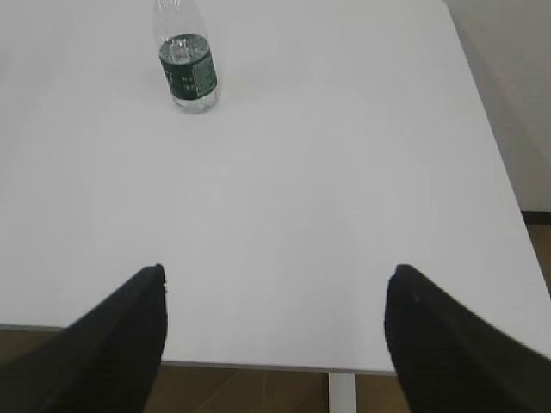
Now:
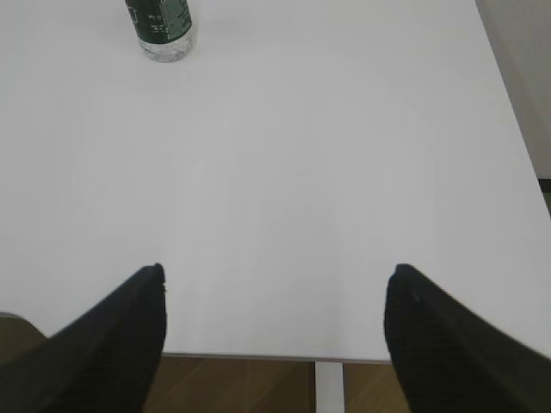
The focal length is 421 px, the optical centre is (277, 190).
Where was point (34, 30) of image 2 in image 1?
[83, 90]
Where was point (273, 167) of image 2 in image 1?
[288, 202]
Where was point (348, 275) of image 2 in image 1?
[355, 296]
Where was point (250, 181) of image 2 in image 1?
[269, 215]
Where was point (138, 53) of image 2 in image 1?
[170, 108]
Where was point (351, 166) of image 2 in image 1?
[357, 200]
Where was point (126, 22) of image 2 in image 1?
[160, 81]
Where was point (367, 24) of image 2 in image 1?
[369, 76]
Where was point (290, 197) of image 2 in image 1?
[303, 228]
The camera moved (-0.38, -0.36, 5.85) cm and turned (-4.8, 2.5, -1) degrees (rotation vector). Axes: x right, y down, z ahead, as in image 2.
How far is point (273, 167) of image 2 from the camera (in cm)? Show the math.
In image 1: (288, 202)
Lens distortion: small
With the camera's turn undone = (288, 202) rotated by (4.8, -2.5, 1) degrees = (270, 167)
Shift in x = 270 - 273 = -3 px, too small to triangulate
Estimated depth ≈ 39.4 cm
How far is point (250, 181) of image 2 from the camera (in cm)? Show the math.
In image 1: (269, 215)
Lens distortion: small
With the camera's turn undone = (269, 215) rotated by (4.8, -2.5, 1) degrees = (250, 179)
Shift in y = 179 - 181 = -2 px, too small to triangulate
Estimated depth ≈ 38.4 cm
